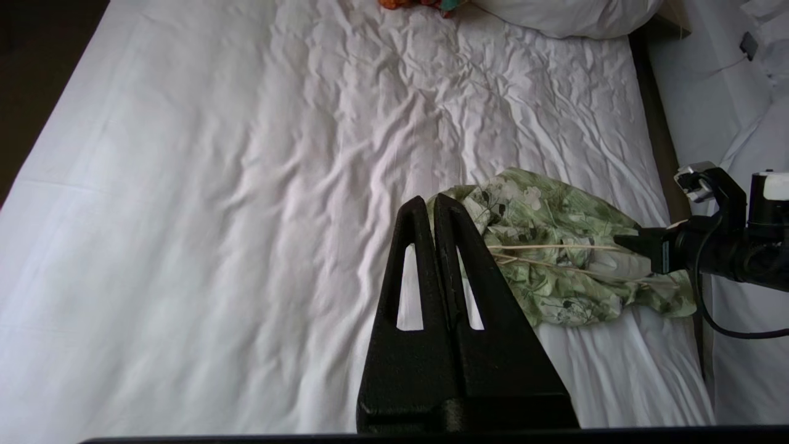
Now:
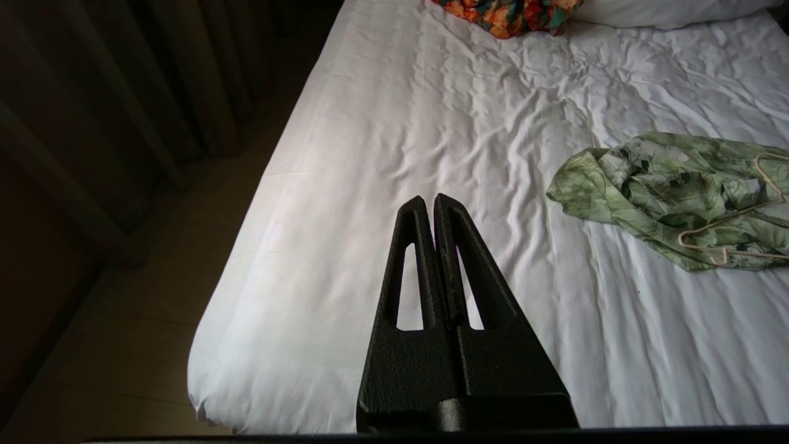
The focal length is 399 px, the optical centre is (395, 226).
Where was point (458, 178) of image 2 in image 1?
[309, 211]
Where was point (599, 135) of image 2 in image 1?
[468, 162]
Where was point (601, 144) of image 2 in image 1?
[468, 175]
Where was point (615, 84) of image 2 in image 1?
[492, 99]
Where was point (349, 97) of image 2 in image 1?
[172, 66]
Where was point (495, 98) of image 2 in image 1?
[367, 99]
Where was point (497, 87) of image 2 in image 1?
[371, 82]
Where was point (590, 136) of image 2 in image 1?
[459, 163]
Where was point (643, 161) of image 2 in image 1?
[501, 206]
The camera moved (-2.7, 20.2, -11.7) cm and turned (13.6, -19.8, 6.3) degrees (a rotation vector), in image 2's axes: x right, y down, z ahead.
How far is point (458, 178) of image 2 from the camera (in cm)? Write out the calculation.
Same point in image 1: (309, 211)
Lens distortion: small
With the camera's turn undone = (309, 211) rotated by (-13.6, 19.8, -6.3) degrees = (453, 309)
Disparity in y = 309 - 178 = 131 px
Pixels from centre = 309 - 226 = 83 px
Depth = (focal length * move down - pixels from centre * move ahead) / disparity = (399 * 20.2 - 83 * (-11.7)) / 131 = (8059.8 - (-971.1)) / 131 = 9030.9 / 131 = 68.9 cm
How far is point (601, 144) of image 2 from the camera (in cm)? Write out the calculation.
Same point in image 1: (468, 175)
Lens distortion: small
With the camera's turn undone = (468, 175) rotated by (-13.6, 19.8, -6.3) degrees = (625, 253)
Disparity in y = 253 - 144 = 109 px
Pixels from centre = 253 - 226 = 27 px
Depth = (focal length * move down - pixels from centre * move ahead) / disparity = (399 * 20.2 - 27 * (-11.7)) / 109 = (8059.8 - (-315.9)) / 109 = 8375.7 / 109 = 76.8 cm
